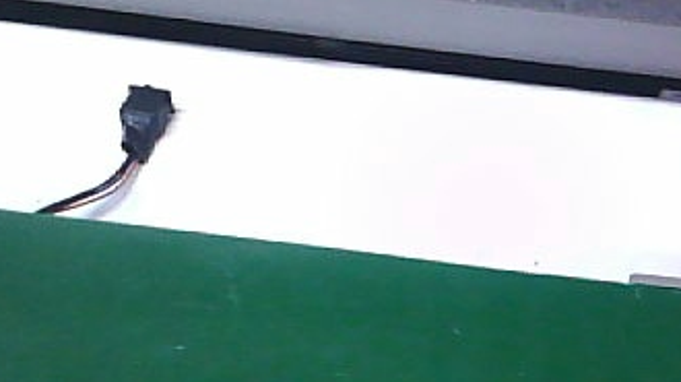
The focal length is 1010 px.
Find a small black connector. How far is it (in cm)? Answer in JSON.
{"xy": [145, 112], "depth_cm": 49.1}
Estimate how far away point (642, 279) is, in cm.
37.1
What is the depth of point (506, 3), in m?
0.486
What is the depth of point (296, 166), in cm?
49.2
